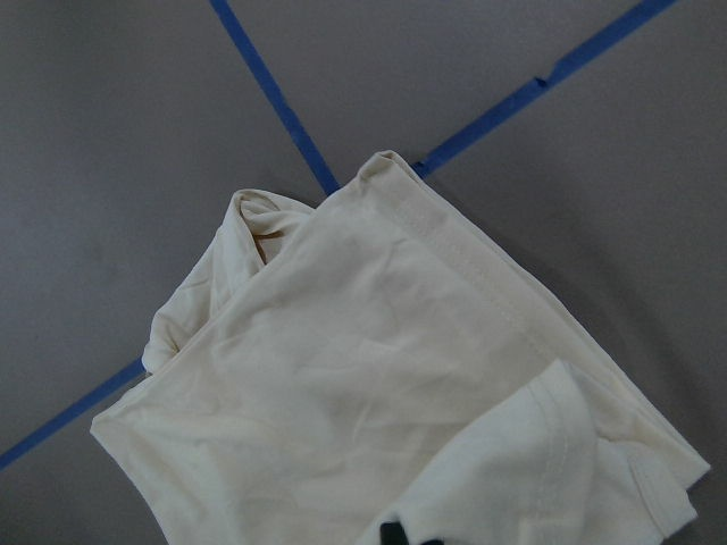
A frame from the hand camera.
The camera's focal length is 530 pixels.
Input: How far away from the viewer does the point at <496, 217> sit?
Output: 27.8 centimetres.
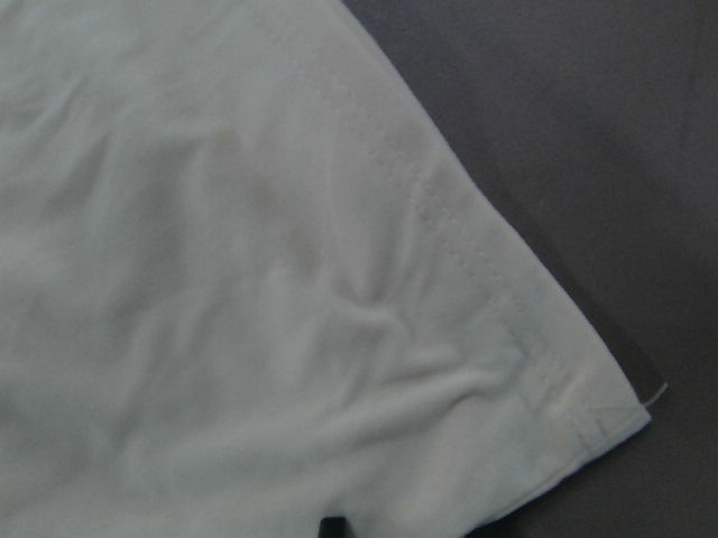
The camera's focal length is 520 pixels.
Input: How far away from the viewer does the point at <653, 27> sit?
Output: 13.8 centimetres.
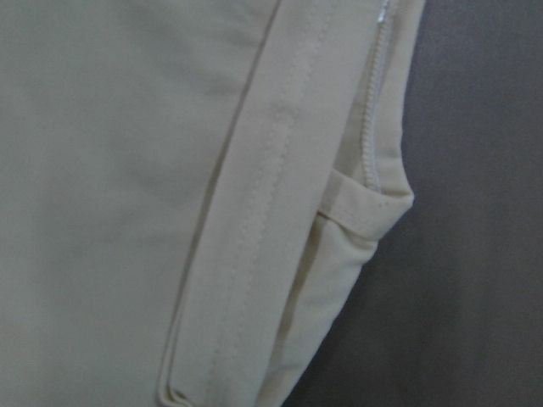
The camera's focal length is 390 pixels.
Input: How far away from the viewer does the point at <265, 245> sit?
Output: 14.5 centimetres.
